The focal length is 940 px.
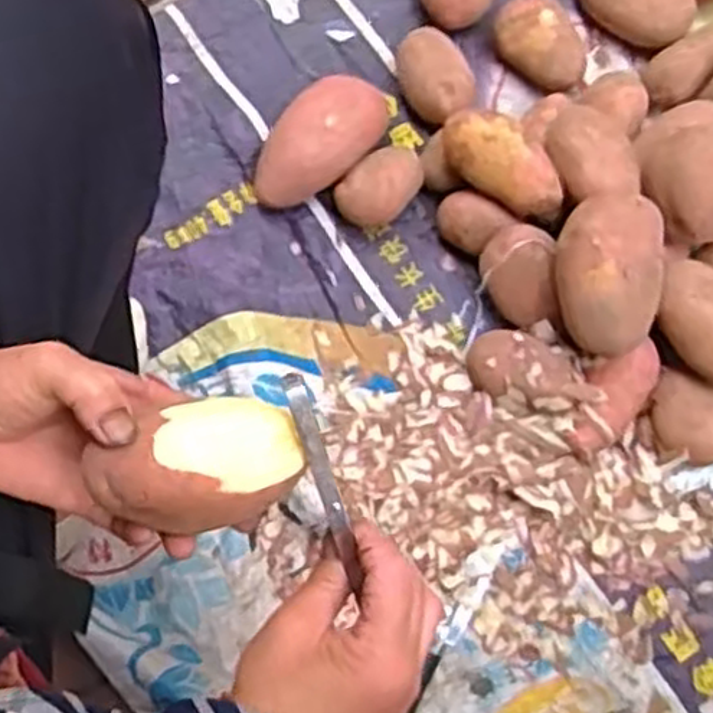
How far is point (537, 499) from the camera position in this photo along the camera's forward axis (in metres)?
0.813

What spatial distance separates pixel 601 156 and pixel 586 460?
9.87 inches

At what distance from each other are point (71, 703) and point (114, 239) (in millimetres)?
232

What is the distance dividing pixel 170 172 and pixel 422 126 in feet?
0.785

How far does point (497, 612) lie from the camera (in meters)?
0.794

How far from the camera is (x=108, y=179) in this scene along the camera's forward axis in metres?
0.469

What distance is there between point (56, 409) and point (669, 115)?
0.631m

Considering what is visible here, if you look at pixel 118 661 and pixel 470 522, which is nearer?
pixel 118 661

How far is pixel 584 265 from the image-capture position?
766 mm

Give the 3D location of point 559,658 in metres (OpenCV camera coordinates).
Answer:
(0.168, 0.253, 0.792)

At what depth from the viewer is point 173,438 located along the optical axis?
410 millimetres

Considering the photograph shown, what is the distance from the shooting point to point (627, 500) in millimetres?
821

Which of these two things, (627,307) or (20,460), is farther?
(627,307)

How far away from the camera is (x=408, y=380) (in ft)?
2.758

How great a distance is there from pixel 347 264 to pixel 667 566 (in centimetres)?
37.9

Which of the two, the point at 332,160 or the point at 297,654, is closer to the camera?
the point at 297,654

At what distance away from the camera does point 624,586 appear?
80.6 centimetres

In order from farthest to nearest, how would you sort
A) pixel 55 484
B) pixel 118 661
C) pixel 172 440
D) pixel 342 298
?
pixel 342 298 > pixel 118 661 > pixel 55 484 > pixel 172 440

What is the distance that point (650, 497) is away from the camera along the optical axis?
2.698 ft

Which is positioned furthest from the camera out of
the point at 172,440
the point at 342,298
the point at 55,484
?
the point at 342,298

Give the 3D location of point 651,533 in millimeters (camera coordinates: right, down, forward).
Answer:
(248, 151, 821)

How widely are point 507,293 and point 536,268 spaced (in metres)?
0.034

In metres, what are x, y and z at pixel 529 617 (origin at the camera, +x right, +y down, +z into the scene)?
(0.143, 0.219, 0.795)
